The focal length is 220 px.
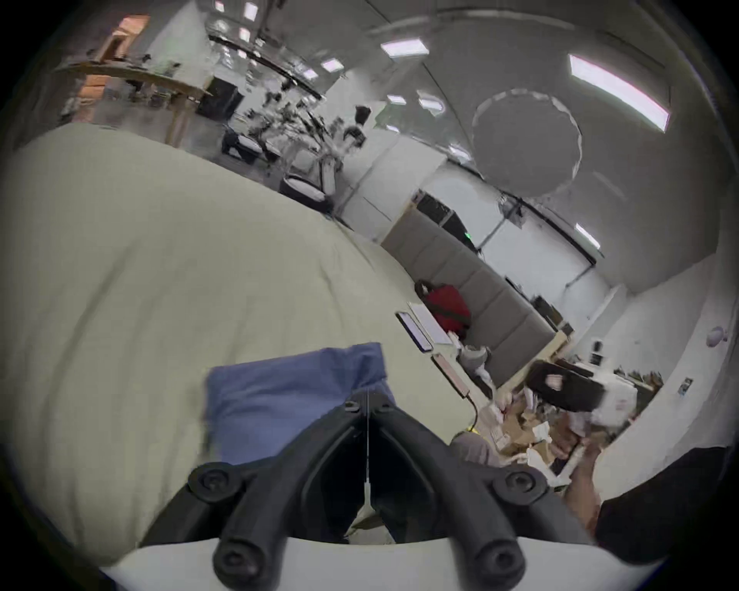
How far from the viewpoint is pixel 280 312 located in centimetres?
35.1

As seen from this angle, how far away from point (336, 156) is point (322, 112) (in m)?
3.683

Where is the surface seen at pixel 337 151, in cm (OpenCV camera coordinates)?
(-35.8, -160.3, 206.3)

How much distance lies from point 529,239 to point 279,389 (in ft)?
24.013

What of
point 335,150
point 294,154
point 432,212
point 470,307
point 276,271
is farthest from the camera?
point 432,212

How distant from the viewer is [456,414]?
18.53 inches

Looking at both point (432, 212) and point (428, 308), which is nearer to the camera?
point (428, 308)

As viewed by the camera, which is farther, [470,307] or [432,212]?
[432,212]

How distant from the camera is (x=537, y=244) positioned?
5.158m

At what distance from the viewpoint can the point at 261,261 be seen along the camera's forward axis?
1.388 feet

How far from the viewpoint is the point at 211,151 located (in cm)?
217.9

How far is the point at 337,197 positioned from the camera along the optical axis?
3575 mm

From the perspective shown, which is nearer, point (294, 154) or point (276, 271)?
point (276, 271)

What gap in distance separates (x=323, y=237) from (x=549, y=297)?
22.370 ft

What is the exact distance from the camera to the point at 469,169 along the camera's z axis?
21.031ft

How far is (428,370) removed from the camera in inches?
22.14

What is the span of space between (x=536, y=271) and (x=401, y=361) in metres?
6.803

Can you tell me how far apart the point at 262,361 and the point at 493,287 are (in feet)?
3.215

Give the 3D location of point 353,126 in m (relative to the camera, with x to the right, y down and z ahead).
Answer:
(-0.186, -1.902, 1.973)

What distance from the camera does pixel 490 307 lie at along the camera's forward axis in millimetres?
906

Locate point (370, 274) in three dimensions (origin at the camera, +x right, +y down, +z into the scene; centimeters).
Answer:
(0.4, -8.6, 85.0)

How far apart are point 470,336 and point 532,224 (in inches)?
261.85

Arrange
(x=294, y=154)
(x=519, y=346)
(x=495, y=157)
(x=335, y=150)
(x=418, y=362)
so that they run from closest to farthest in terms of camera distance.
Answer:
(x=418, y=362)
(x=519, y=346)
(x=495, y=157)
(x=335, y=150)
(x=294, y=154)
